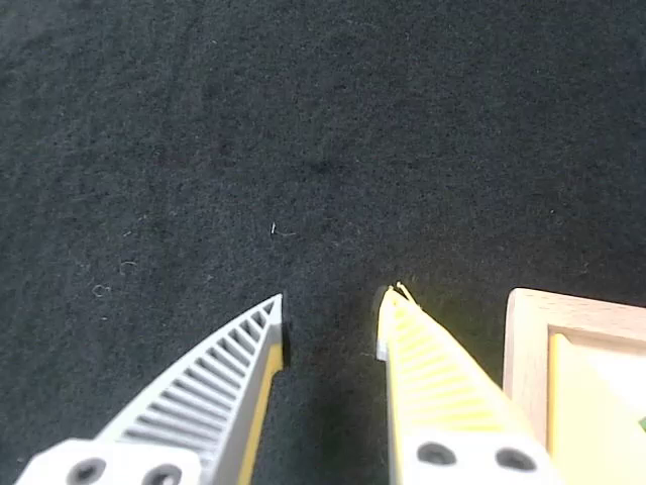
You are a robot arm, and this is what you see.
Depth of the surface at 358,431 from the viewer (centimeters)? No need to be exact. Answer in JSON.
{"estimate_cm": 13}
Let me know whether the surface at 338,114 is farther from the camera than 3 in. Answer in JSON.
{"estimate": true}
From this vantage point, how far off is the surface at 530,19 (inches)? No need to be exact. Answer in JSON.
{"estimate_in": 8}
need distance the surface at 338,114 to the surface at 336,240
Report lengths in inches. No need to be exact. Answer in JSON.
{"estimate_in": 2}
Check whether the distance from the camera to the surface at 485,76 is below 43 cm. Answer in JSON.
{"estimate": true}
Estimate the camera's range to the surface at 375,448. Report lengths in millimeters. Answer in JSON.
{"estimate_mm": 134}
